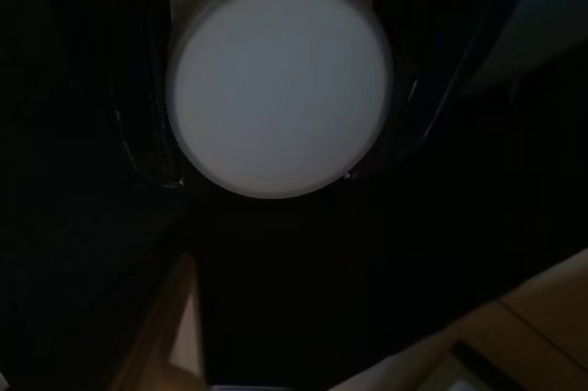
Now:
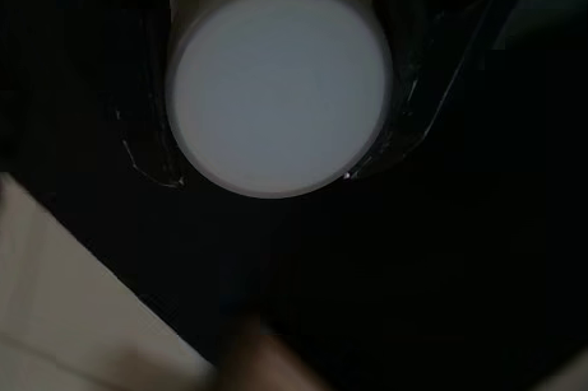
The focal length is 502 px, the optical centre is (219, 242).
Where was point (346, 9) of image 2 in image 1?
on the gripper
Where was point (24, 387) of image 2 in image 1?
out of view
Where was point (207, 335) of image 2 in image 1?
out of view
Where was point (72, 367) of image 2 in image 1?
out of view
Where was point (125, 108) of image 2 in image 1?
on the gripper
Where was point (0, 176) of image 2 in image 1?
out of view
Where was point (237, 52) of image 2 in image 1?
moved
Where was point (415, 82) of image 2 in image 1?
on the gripper
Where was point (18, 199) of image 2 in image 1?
out of view
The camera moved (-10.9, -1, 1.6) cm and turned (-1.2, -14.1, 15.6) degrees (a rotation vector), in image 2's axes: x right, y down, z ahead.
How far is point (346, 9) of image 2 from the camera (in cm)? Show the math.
Same point in image 1: it moves with the camera, so can't triangulate
Estimated depth ≈ 6.6 cm
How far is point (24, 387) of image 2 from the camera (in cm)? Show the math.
Same point in image 1: out of view, so can't triangulate
Estimated depth ≈ 84.3 cm
